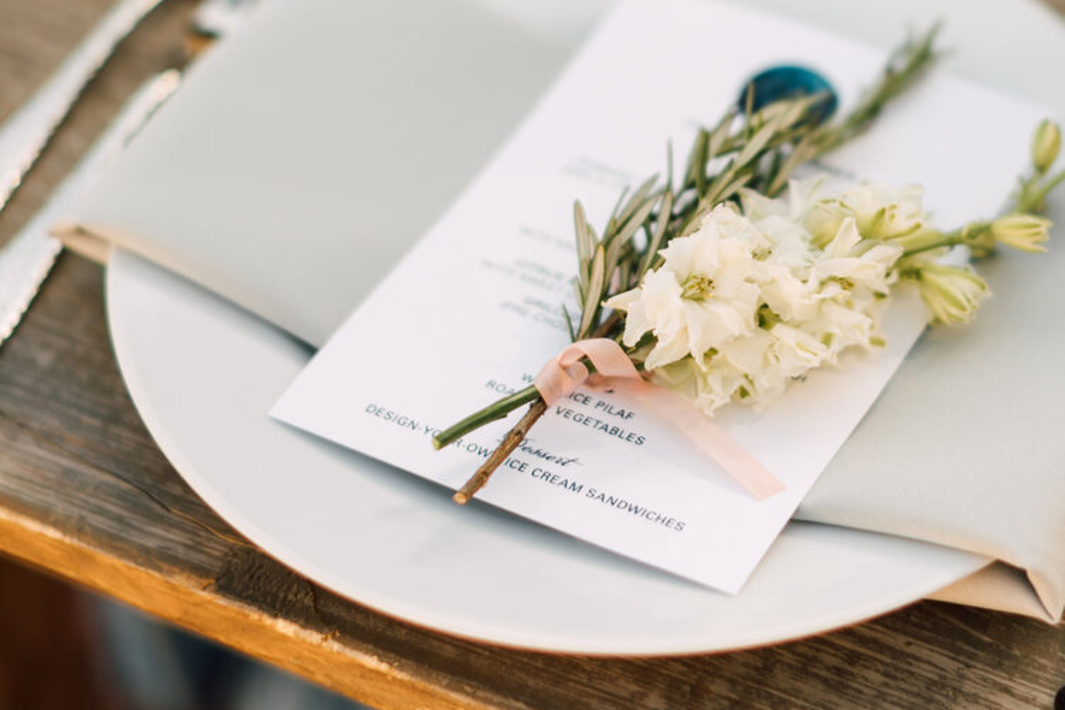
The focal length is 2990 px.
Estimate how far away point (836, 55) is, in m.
0.810
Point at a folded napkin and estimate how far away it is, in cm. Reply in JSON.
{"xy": [449, 94], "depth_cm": 80.4}
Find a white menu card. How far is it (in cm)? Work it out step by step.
Location: (527, 286)
Opposite edges: (400, 465), (948, 70)
Size in pixels = √((948 - 400)² + (465 - 70)²) = 676 px
Real size ≈ 16.8 cm
Depth = focal length · real size / size in pixels = 2990 · 16.8 / 676 = 74.3 cm
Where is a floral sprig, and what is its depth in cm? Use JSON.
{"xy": [809, 248], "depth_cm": 71.3}
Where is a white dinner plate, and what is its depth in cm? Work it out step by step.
Location: (526, 561)
Opposite edges: (262, 544), (1034, 0)
Size in pixels = √((1034 - 262)² + (544 - 0)²) = 944 px
Real size ≈ 22.8 cm
Depth = focal length · real size / size in pixels = 2990 · 22.8 / 944 = 72.2 cm
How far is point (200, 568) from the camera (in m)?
0.717
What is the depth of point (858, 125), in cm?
78.6
